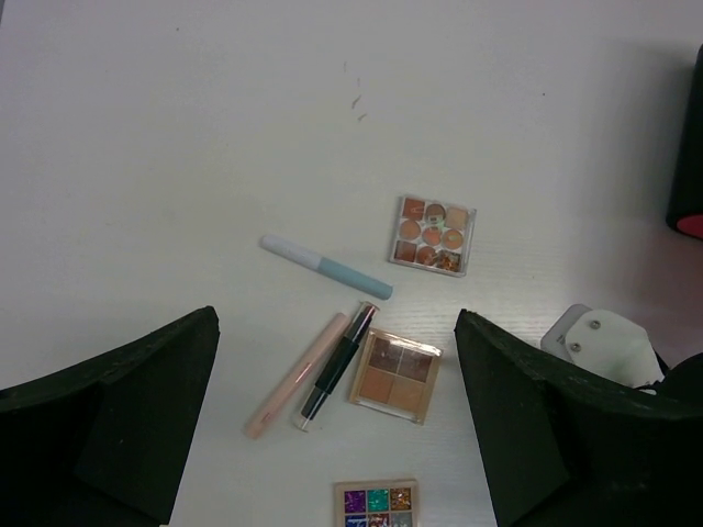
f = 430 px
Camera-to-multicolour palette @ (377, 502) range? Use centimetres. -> 36.1 cm
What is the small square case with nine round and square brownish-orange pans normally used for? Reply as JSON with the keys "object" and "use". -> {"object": "makeup palette", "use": "applying coloured makeup, such as eyeshadow"}
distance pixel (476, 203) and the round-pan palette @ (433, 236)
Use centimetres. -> 5.5 cm
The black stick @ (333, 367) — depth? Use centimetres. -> 36.9 cm
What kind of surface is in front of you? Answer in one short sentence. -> It is a flat, whitish surface with a few small marks on it.
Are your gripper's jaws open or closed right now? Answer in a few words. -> Open, with a wide gap
